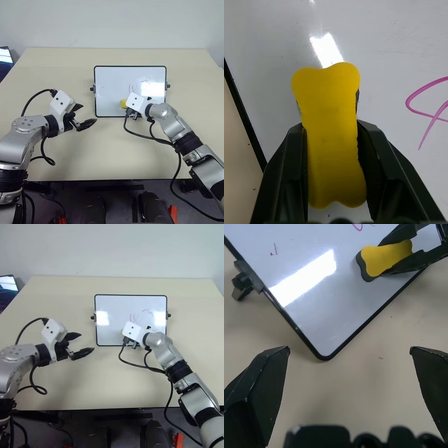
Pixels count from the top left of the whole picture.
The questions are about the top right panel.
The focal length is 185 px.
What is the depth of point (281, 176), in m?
0.06
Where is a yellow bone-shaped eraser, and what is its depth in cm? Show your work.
Location: (330, 140)
Opposite edges: (325, 68), (332, 202)
Apparent size = √((332 - 325)² + (202 - 68)²) = 134 px
Physical size ≈ 6.0 cm
Depth = focal length · physical size / apparent size = 185 · 6.0 / 134 = 8.3 cm
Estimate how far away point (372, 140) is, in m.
0.07
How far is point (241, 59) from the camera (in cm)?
12.5
